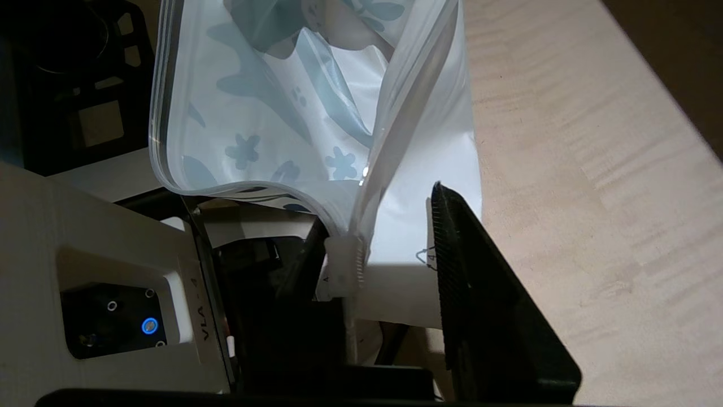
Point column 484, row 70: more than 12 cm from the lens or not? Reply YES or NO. YES
